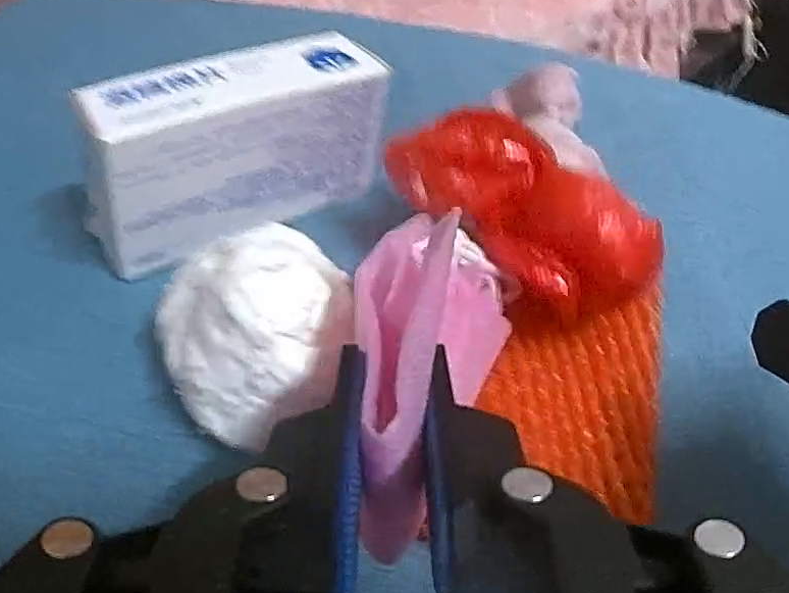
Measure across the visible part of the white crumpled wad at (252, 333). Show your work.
Actual span ≈ 5.2 cm
Endpoints: (174, 389), (342, 270)
Apparent span = √((342 - 174)² + (389 - 270)²) = 206 px
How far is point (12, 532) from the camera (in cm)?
12.3
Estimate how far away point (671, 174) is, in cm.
30.1
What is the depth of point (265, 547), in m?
0.068
